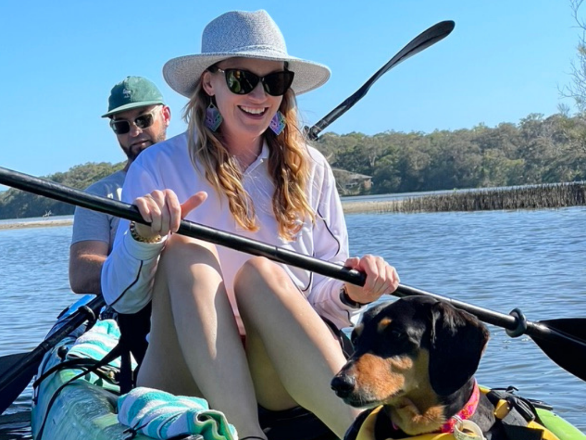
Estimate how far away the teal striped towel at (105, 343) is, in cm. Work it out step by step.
Edge pixels: (67, 352), (136, 365)
Physical size ≈ 35.6 cm
Size in pixels = √((136 - 67)² + (365 - 352)²) = 70 px
Focal length ≈ 970 px
Depth = focal length × physical size / size in pixels = 970 × 35.6 / 70 = 493.3 cm
